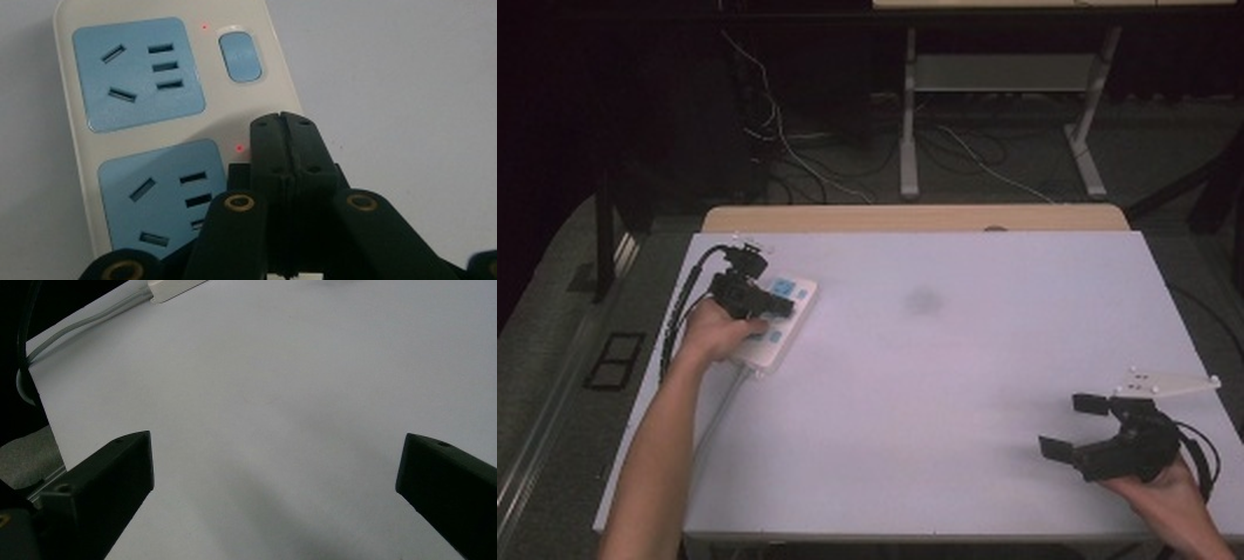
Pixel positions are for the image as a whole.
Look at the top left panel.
Question: How wide should I open the fingers to get around the blue rocker switch at 241,54 in centimetres? Answer in a sentence.
Answer: The estimated width of the blue rocker switch at 241,54 is 1.2 cm.

Question: Give the 3D distance separating the blue rocker switch at 241,54 and the white power strip at 136,14. I need it in centimetres. Answer in a sentence.
Answer: From the blue rocker switch at 241,54 to the white power strip at 136,14 it is 3.6 cm.

Question: how long is the blue rocker switch at 241,54 actually, not in the image
I need it in centimetres. Answer in a sentence.
Answer: Based on the photo, the length of the blue rocker switch at 241,54 is estimated at 1.7 cm.

